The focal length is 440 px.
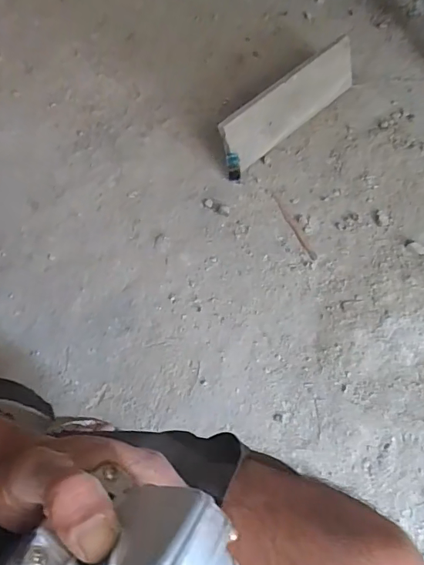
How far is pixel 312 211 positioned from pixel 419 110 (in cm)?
34.1

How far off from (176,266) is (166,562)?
0.592 m

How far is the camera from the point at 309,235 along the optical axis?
2.517ft

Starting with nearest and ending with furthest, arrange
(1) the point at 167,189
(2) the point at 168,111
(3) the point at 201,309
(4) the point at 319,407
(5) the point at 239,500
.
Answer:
(5) the point at 239,500 → (4) the point at 319,407 → (3) the point at 201,309 → (1) the point at 167,189 → (2) the point at 168,111

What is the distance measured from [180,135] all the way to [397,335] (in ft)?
1.747

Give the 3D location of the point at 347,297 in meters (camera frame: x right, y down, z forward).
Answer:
(0.220, 0.024, 0.718)

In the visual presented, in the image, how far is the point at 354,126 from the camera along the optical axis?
863 millimetres

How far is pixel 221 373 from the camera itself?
0.666 metres

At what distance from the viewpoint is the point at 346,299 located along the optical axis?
0.716 m

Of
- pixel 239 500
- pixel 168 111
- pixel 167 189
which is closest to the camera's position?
pixel 239 500

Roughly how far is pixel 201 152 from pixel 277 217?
0.203m

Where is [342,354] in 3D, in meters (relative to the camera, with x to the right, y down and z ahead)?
(0.198, 0.109, 0.671)

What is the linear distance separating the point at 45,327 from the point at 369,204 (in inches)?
23.42

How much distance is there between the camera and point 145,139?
848 millimetres

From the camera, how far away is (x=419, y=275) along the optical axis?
72.3 centimetres

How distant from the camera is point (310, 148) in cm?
84.5

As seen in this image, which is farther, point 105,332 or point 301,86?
point 301,86

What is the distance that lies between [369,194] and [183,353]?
1.459ft

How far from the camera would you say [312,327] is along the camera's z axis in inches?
27.35

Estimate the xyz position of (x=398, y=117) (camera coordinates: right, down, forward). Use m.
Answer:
(0.371, -0.330, 0.881)

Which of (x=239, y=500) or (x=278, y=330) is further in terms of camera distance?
(x=278, y=330)

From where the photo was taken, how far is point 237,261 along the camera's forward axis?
742 mm

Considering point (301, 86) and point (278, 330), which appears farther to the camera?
point (301, 86)
